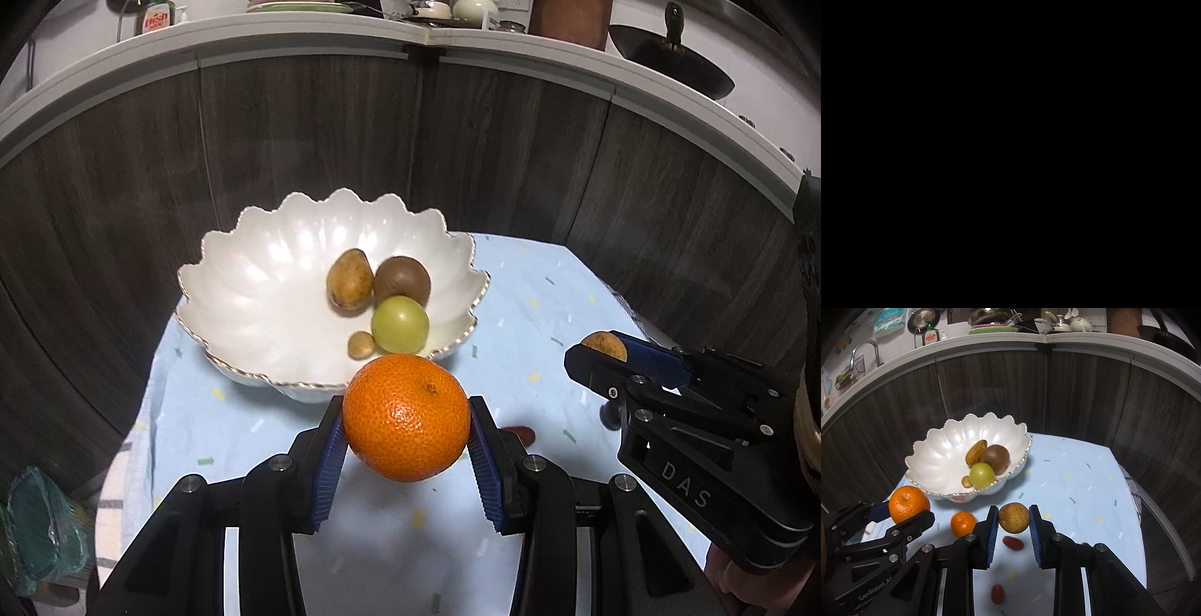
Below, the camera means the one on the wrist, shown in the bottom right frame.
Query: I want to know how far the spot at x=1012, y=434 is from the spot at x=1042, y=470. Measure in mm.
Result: ~119 millimetres.
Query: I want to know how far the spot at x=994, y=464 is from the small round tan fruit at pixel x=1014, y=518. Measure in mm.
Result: ~184 millimetres.
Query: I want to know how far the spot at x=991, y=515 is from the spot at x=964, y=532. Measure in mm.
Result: ~124 millimetres.
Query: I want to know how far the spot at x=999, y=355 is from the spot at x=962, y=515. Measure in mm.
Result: ~541 millimetres.
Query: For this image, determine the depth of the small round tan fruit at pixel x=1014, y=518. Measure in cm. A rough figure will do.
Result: ~10 centimetres.
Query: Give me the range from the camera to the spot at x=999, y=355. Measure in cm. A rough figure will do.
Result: ~42 centimetres.
